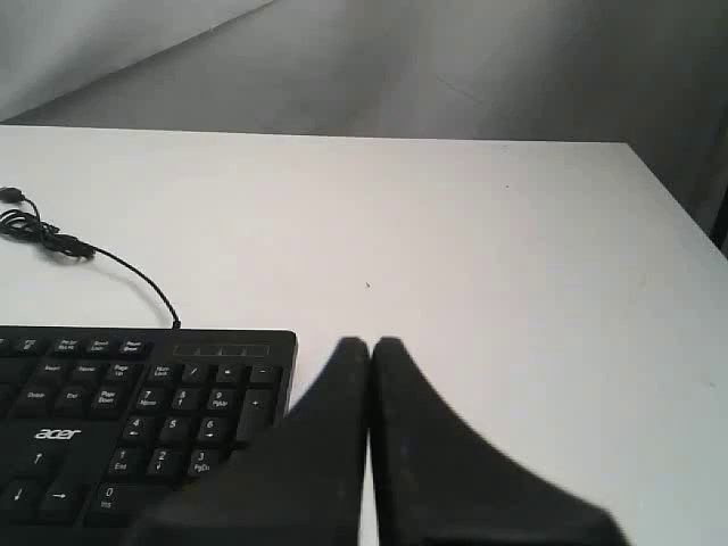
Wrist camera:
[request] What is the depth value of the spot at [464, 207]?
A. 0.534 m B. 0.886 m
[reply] A
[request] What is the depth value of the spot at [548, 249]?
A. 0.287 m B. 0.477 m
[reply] B
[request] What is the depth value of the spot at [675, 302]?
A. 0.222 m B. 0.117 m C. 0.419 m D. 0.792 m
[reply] C
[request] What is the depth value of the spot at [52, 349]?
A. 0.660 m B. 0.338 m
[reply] B
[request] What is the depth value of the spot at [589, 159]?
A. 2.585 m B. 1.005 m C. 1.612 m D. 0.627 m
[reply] D
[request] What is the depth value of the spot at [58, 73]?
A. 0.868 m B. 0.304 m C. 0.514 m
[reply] A
